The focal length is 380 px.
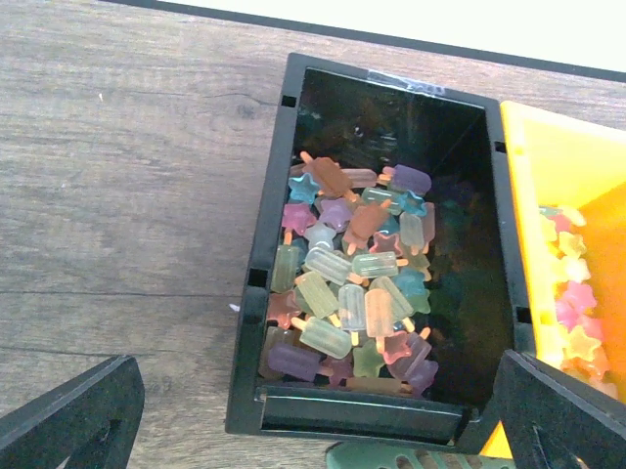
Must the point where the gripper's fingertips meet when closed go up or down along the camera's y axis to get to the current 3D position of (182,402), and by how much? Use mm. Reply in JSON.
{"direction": "down", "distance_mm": 49}

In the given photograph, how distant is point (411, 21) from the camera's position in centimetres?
35.6

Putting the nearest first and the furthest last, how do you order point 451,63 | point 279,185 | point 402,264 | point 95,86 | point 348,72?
1. point 279,185
2. point 348,72
3. point 402,264
4. point 95,86
5. point 451,63

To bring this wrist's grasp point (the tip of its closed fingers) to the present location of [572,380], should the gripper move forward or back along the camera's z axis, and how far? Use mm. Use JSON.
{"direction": "back", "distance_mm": 22}

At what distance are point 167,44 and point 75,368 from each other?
9.15 inches

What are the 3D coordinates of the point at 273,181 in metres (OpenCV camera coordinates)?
(-0.018, -0.024, 0.162)

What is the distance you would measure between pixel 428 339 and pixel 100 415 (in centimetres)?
18.0

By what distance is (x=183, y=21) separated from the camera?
29.9cm

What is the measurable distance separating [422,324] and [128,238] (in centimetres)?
17.7

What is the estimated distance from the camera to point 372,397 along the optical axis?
0.160 m

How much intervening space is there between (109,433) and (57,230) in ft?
0.569

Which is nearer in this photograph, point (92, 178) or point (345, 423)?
point (345, 423)

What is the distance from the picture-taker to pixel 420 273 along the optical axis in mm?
231

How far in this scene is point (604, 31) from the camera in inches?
14.74

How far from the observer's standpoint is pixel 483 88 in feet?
1.101

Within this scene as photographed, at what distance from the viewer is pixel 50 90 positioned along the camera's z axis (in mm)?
251

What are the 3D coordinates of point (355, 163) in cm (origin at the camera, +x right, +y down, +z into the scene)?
(2.6, -5.0, 25.8)

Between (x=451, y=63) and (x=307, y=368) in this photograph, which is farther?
(x=451, y=63)

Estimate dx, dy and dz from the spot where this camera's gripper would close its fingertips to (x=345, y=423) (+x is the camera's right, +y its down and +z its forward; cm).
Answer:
(1.2, 4.6, 7.0)

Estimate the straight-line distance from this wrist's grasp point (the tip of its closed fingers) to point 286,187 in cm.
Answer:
8.9

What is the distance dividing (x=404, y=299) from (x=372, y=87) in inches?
4.64

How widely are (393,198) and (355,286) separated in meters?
0.068

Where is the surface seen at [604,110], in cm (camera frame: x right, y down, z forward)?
(27.1, -12.0, 35.7)

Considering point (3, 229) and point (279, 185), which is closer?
point (279, 185)

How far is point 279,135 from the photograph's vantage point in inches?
6.78

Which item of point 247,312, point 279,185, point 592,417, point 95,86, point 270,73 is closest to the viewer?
point 592,417

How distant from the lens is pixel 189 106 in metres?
0.266
